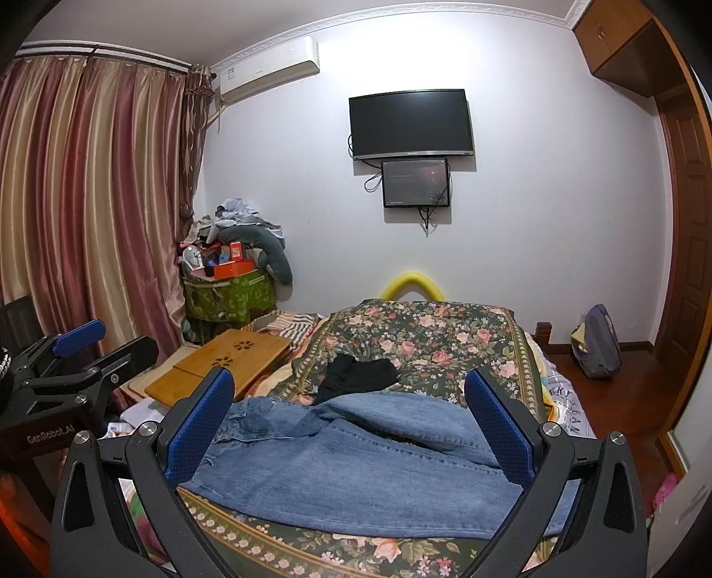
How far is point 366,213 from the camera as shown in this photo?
168.3 cm

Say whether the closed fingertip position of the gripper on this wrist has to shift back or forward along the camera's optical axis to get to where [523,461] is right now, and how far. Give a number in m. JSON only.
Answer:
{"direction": "back", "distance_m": 0.068}

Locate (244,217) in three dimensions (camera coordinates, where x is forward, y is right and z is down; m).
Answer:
(1.763, -0.720, -0.538)

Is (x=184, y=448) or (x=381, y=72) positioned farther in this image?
(x=381, y=72)

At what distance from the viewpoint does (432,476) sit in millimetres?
320

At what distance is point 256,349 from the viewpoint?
960mm

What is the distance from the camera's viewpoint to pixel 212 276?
1.646 meters

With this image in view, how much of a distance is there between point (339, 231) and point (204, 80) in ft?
6.001

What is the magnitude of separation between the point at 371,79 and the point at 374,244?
1.133 m

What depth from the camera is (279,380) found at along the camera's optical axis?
2.410 feet

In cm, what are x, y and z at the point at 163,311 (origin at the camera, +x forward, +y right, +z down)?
(151.6, -121.2, 10.5)

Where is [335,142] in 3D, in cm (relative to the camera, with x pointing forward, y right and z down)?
(159.3, -8.1, -99.2)

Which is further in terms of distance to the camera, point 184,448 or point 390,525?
point 390,525

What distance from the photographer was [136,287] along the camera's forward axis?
52.59 inches

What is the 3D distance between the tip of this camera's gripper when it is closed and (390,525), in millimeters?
253

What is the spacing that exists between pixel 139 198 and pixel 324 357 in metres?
1.600

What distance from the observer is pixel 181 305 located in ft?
5.544

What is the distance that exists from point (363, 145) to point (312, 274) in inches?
36.90

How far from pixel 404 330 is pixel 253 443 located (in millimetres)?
630

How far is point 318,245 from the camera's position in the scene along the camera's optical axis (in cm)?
184.9

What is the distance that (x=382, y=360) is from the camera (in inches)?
31.62

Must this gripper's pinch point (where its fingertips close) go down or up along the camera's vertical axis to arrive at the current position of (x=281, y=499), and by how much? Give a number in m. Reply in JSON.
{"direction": "down", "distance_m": 0.220}

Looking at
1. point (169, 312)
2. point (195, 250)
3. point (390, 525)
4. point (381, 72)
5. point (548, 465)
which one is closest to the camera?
point (548, 465)

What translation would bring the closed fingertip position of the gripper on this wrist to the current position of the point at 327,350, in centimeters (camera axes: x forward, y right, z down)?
(74.0, -6.5, 14.2)

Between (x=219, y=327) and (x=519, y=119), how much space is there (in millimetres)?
2462

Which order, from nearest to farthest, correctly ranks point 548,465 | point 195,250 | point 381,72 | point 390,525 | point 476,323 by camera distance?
point 548,465, point 390,525, point 476,323, point 381,72, point 195,250

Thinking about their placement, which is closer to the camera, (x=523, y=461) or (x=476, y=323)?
(x=523, y=461)
